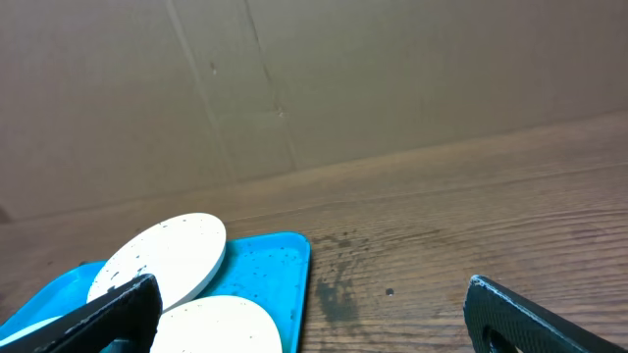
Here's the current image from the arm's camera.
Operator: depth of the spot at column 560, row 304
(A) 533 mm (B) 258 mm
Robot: B
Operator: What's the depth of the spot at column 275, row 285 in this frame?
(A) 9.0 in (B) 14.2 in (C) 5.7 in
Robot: B
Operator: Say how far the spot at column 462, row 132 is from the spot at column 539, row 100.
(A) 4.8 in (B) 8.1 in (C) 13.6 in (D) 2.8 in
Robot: A
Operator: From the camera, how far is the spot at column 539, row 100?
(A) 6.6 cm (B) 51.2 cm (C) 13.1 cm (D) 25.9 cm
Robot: B
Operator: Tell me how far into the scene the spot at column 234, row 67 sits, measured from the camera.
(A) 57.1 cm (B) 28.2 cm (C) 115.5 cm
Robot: A
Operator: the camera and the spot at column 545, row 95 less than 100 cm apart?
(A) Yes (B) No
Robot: A
